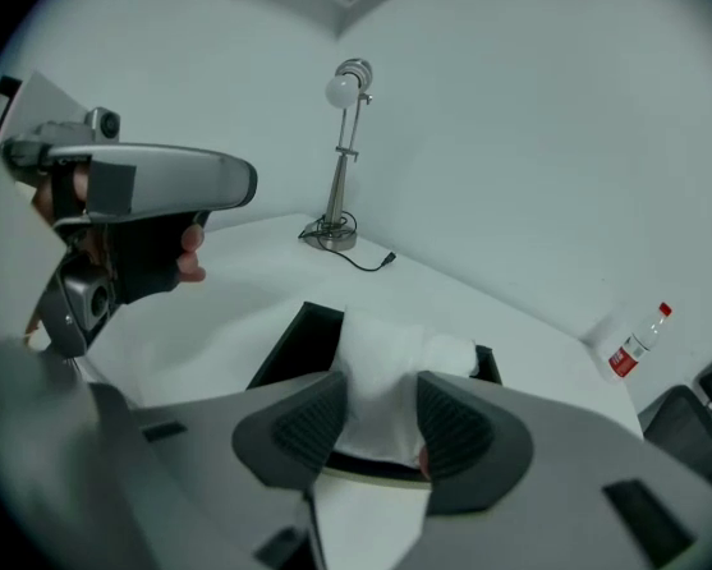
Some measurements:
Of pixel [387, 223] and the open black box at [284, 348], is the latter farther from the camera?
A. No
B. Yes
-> A.
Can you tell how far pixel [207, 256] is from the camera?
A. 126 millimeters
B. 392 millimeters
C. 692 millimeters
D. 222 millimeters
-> B.
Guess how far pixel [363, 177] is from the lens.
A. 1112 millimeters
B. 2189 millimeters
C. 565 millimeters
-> C.
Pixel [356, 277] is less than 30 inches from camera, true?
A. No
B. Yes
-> B.
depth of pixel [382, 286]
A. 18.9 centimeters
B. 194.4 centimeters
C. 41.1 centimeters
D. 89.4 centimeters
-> C.
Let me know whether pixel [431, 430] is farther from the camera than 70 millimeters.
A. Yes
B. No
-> A.
